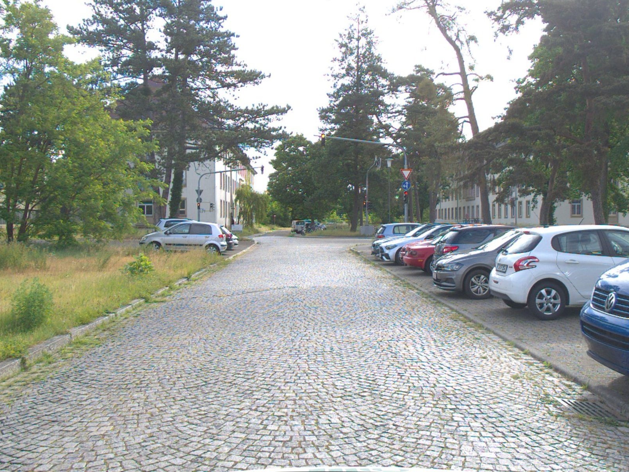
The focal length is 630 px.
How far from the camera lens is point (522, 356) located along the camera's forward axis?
25.4 feet

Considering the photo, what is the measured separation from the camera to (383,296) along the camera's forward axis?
13365mm

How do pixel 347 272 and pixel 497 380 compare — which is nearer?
pixel 497 380

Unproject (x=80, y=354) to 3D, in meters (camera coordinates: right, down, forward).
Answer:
(-2.93, 1.41, 8.01)

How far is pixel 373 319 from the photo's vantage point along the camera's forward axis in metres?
10.2

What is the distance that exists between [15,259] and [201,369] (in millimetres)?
14369

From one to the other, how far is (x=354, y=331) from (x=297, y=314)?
5.59ft

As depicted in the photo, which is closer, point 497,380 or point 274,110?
point 497,380

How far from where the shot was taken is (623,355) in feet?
18.3

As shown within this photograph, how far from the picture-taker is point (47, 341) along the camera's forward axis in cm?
818

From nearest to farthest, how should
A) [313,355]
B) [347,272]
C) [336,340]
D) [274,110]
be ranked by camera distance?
[313,355]
[336,340]
[347,272]
[274,110]

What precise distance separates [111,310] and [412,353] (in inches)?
224

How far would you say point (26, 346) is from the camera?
747 cm

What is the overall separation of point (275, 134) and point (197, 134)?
808 cm

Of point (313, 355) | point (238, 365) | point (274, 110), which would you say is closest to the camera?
point (238, 365)

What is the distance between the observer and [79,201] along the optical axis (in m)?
25.9

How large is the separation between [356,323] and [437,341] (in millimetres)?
1682

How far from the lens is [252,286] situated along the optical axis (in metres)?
15.3

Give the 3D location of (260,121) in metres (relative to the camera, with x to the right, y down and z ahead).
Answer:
(-4.37, -8.76, 51.14)

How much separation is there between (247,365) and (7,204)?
21.8 meters

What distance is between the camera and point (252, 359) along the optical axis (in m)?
6.99

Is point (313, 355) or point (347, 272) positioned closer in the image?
point (313, 355)

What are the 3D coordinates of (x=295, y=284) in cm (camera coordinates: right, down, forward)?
(-45, 113, 1542)
